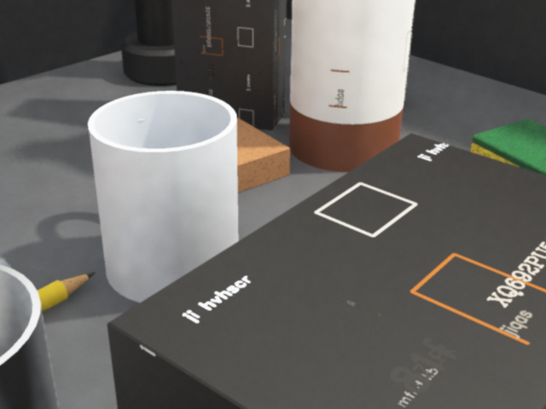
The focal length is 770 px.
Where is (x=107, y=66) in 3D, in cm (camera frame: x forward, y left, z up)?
(78.5, 16.8, 14.1)

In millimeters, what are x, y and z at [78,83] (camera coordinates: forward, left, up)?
(742, 187, 116)

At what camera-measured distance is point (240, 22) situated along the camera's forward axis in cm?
61.4

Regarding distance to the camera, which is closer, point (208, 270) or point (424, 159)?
point (208, 270)

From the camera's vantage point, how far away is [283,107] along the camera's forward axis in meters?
0.676

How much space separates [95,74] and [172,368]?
0.543 m

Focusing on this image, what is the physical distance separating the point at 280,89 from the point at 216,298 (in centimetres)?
37.6

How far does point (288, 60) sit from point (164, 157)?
0.432 m

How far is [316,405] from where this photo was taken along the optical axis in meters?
0.256

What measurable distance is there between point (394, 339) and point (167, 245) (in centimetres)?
17.5

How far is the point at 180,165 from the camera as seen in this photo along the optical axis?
0.402 meters

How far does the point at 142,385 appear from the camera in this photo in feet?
0.964

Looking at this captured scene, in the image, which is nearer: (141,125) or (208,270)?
(208,270)

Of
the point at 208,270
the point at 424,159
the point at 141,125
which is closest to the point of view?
the point at 208,270

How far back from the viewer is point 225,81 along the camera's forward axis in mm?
643

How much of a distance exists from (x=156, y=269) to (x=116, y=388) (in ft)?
0.424

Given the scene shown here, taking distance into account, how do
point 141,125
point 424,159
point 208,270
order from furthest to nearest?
point 141,125 > point 424,159 > point 208,270

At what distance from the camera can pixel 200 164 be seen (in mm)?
407

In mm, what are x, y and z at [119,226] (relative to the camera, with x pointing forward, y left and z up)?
(426, 85, -12)

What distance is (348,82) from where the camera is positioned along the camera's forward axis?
1.816ft

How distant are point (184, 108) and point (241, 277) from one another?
17.8 centimetres

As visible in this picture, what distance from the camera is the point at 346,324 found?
293mm
